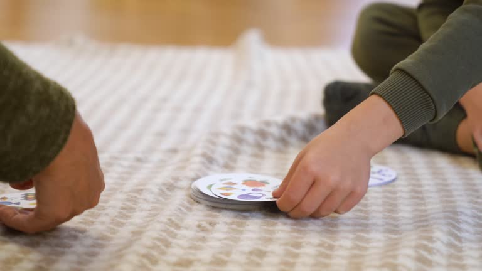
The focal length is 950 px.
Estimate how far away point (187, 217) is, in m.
1.000
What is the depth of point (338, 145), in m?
0.944
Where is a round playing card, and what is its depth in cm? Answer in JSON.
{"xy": [246, 187], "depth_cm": 105.3}
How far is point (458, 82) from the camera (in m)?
0.967
